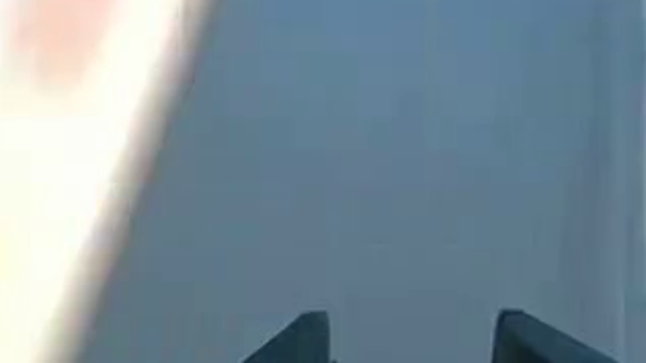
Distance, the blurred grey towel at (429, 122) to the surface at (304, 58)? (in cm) 5.8
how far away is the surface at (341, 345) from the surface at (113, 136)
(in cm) 11.7
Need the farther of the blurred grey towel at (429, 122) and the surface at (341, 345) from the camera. blurred grey towel at (429, 122)
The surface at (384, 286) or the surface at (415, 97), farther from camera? surface at (415, 97)
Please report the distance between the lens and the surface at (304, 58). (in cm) 27.6
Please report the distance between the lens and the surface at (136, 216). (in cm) 23.7
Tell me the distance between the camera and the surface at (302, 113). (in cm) 26.2
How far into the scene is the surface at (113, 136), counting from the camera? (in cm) 25.3
